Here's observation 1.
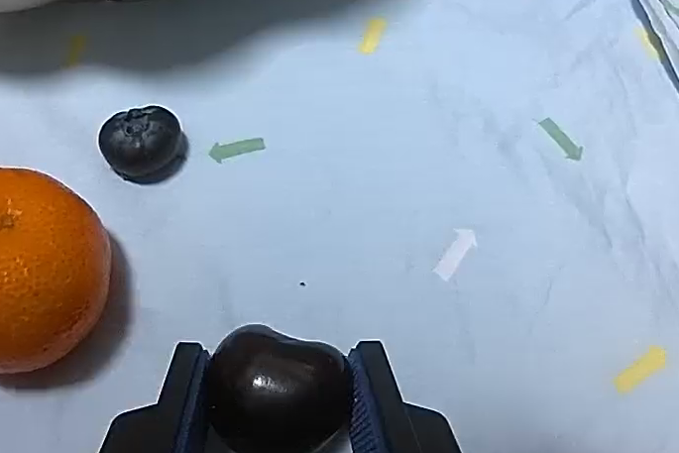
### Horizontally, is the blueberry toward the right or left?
left

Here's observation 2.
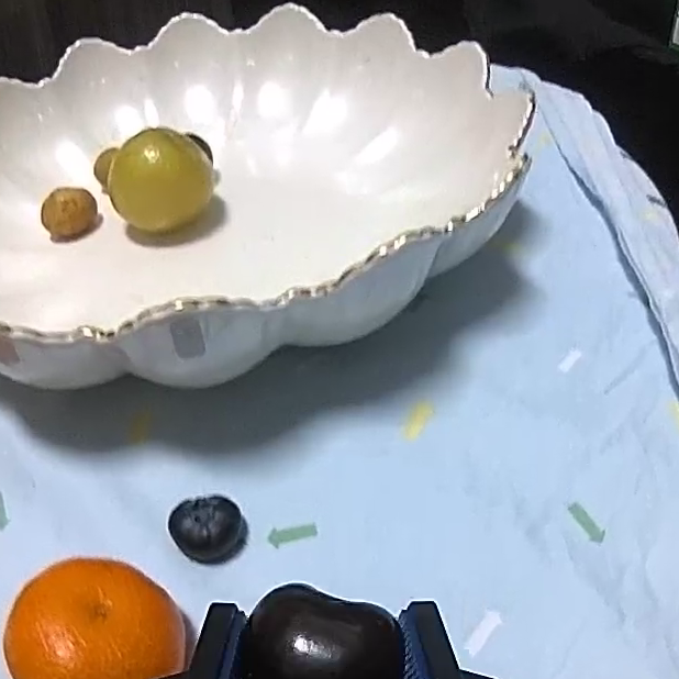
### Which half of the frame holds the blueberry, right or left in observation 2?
left

